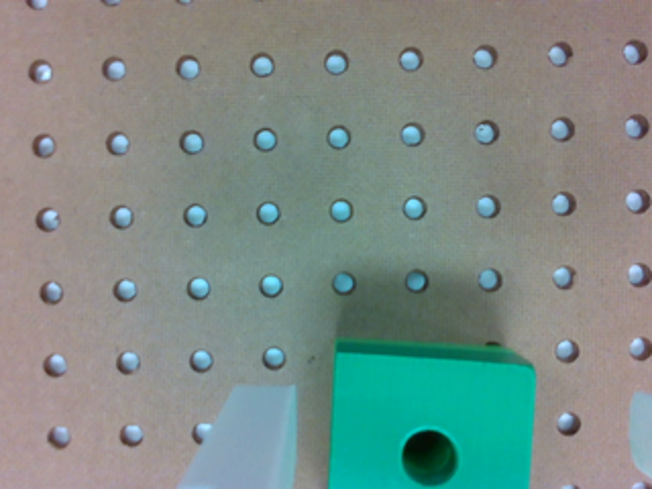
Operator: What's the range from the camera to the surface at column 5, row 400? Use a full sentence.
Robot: The estimated depth of the surface at column 5, row 400 from the camera is 21.9 cm.
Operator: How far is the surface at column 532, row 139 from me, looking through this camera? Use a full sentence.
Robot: Along the camera's viewing axis, the surface at column 532, row 139 is 21.4 cm out.
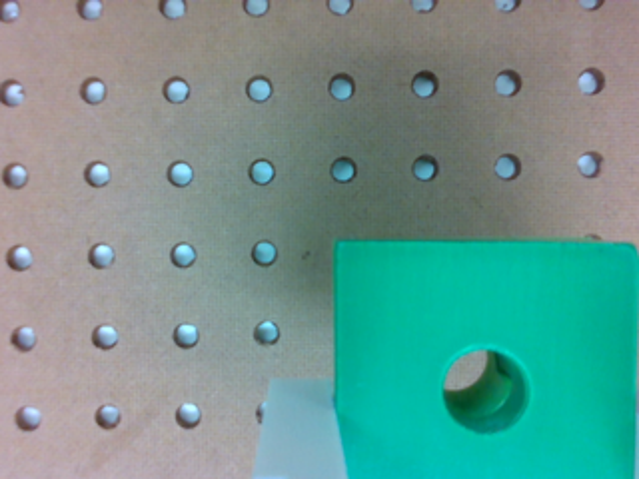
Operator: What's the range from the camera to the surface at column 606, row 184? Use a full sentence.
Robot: The estimated depth of the surface at column 606, row 184 from the camera is 18.9 cm.
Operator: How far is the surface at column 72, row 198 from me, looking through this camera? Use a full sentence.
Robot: Along the camera's viewing axis, the surface at column 72, row 198 is 19.0 cm out.
